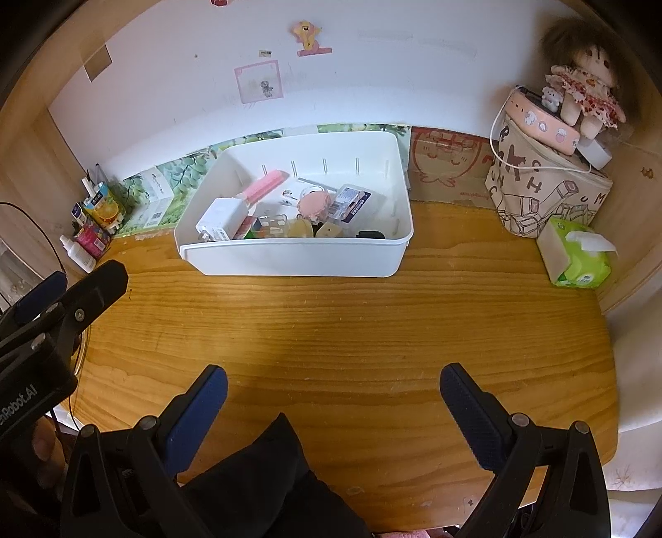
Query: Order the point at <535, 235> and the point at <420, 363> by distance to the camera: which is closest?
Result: the point at <420, 363>
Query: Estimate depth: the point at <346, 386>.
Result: 0.270 m
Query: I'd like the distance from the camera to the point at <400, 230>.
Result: 0.315 m
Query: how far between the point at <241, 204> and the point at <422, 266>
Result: 0.258 m
